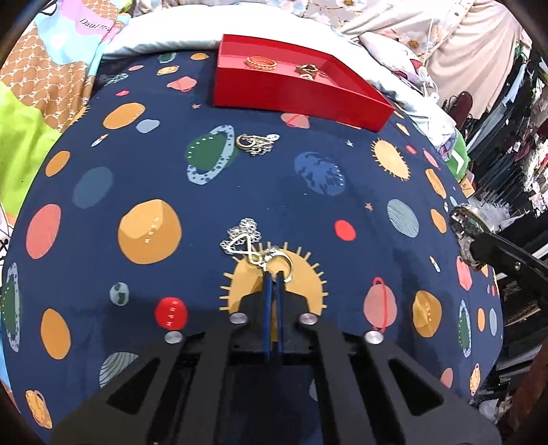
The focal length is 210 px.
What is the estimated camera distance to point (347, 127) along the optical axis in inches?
9.79

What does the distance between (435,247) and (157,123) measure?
32.7 cm

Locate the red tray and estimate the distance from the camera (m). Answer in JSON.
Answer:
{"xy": [291, 99], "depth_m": 0.210}

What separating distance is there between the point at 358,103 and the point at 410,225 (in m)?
0.162

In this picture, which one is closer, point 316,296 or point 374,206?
point 316,296

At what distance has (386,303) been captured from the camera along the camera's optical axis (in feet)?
0.455

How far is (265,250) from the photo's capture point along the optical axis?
13.7 centimetres

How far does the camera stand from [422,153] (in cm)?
30.5

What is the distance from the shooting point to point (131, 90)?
0.198 m

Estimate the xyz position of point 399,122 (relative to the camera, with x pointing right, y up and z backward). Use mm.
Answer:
(262, 209, -348)

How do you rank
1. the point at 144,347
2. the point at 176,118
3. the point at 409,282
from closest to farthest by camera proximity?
the point at 144,347 → the point at 409,282 → the point at 176,118

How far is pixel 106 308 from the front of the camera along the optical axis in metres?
0.088

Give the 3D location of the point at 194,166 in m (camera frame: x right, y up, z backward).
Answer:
(-0.064, 0.045, -0.156)

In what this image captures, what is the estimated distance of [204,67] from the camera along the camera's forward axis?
0.864ft

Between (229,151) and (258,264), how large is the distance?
0.337ft

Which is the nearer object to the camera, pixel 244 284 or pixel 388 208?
pixel 244 284

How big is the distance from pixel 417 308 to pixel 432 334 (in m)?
0.036

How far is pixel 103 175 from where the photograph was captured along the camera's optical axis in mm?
129

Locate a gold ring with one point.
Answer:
[243,236]
